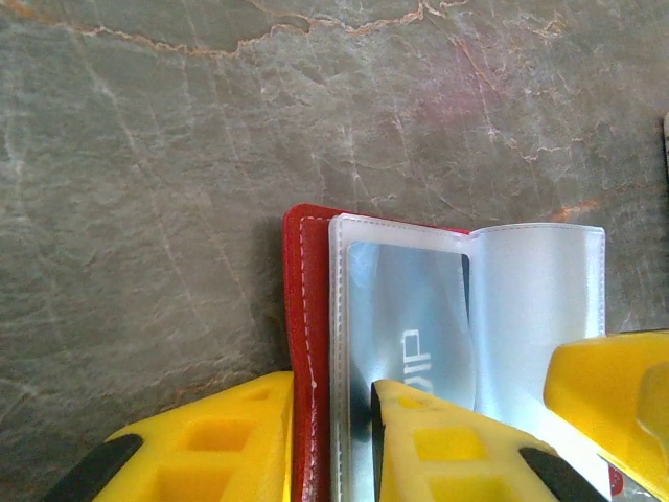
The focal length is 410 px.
**Which way would a fan aimed from the blue credit card @ x=410, y=337 at the red wallet @ x=305, y=220 push the air, left or right as seen by the camera? Format: JSON**
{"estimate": "left"}

**Which one, the blue credit card @ x=410, y=337 or the red wallet @ x=305, y=220, is not the rightmost of the two? Format: JSON**
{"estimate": "the red wallet"}

**With y measured downward from the top of the image, whose center has the lower y number, the blue credit card @ x=410, y=337 or the red wallet @ x=305, y=220? Format: JSON**
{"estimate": "the red wallet"}

